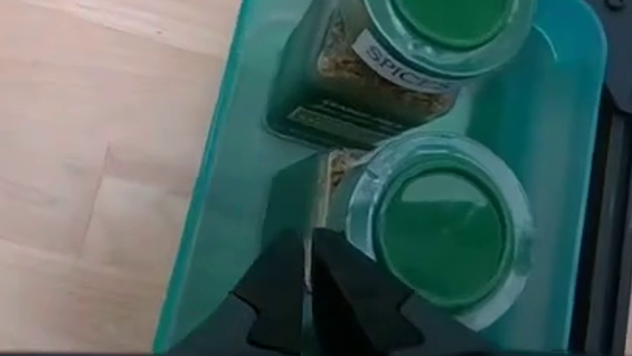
please estimate depth for the point at (216, 316)
(Unit: cm) Number only.
6.7
Next, the distance between the point at (216, 316) and the point at (311, 87). (Unit: cm) Number only.
9.3
Give me the depth of the point at (311, 87). (Unit: cm) Number only.
14.8
At what distance from the camera does the point at (205, 58) appear (cm)? Number only.
21.1
